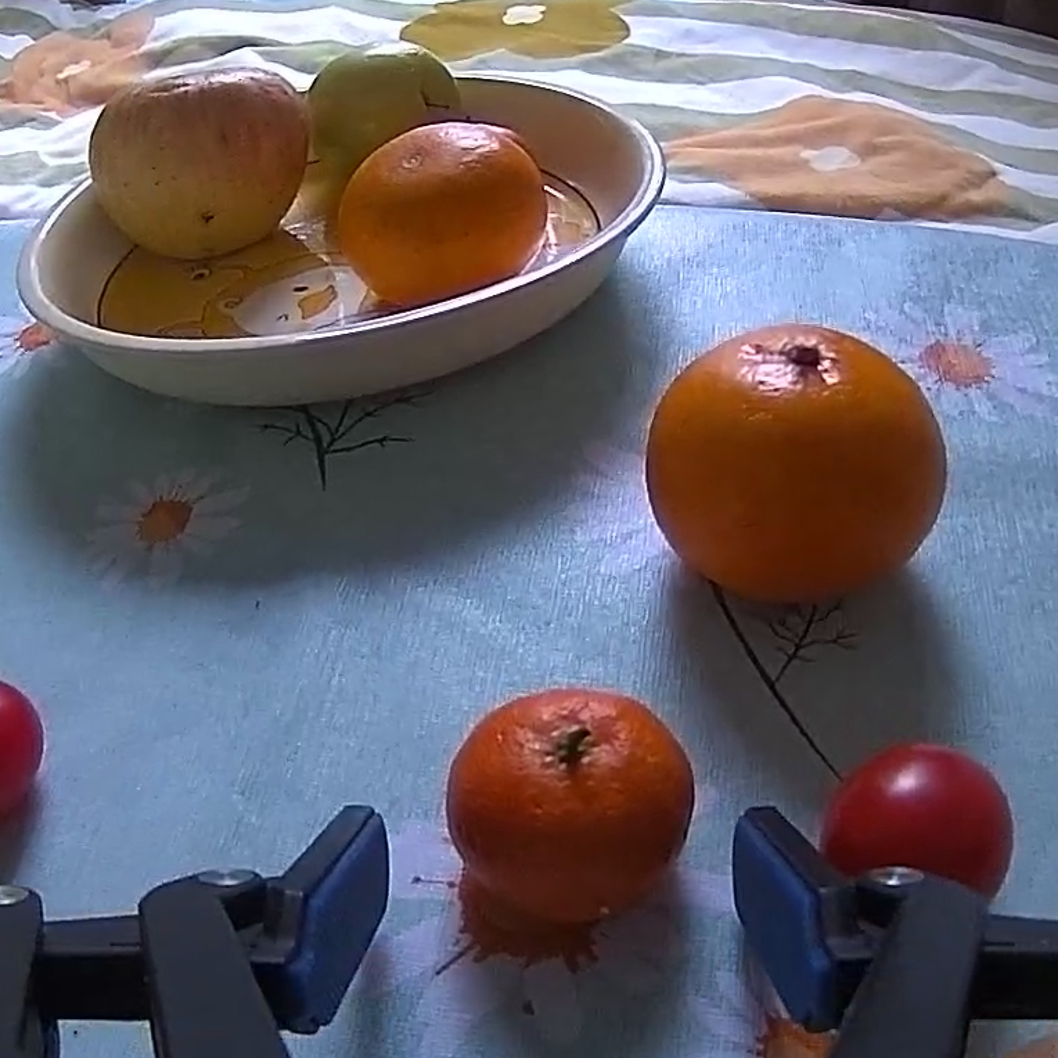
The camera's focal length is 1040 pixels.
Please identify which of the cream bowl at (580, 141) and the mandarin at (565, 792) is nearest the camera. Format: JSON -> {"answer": "mandarin"}
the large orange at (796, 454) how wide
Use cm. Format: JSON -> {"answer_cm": 5.8}
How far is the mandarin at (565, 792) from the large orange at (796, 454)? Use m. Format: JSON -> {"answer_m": 0.078}
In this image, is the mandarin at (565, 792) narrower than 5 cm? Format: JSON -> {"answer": true}
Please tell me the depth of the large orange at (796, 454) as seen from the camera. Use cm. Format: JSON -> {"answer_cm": 18.6}
